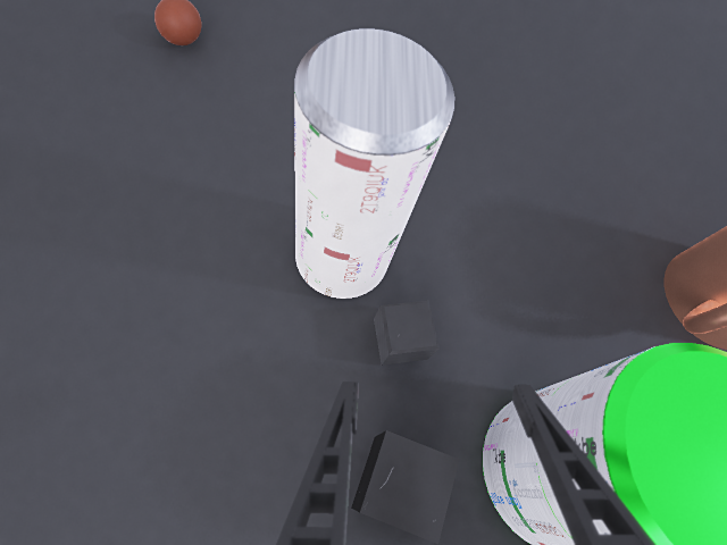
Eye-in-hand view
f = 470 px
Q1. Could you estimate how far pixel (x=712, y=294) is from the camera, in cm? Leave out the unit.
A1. 25.8

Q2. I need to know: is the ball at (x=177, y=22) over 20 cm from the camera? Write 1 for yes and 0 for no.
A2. 1

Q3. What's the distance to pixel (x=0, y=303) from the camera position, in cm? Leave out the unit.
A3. 23.6

